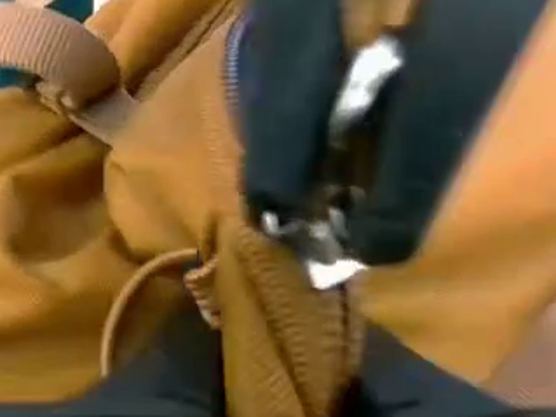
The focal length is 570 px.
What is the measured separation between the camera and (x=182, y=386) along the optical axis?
0.202 feet

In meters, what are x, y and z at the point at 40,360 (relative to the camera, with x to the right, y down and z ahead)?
(-0.050, 0.032, 0.113)

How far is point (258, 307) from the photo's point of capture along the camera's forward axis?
74mm

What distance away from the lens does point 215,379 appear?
0.07 meters

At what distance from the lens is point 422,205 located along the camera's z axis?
0.215ft

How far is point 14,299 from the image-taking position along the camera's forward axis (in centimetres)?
10.9

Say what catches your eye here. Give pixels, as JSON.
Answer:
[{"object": "metal zipper slider", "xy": [326, 241]}]

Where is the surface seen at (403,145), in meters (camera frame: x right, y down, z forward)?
(0.013, -0.007, 0.063)

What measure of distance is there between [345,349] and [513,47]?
0.128 ft

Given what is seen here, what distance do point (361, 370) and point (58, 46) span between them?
0.10m

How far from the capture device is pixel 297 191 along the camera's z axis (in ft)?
0.23

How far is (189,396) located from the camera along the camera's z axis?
5.9 cm

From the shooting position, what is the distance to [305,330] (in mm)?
74
